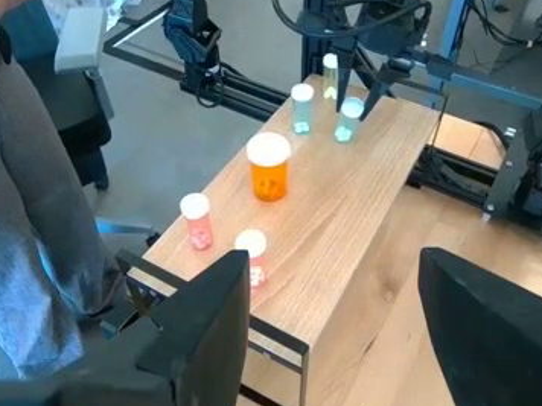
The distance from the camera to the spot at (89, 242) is 43.6 inches.
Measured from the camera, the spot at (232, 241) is 20.4 inches away.
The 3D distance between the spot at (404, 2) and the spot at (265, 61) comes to 78.2 inches.
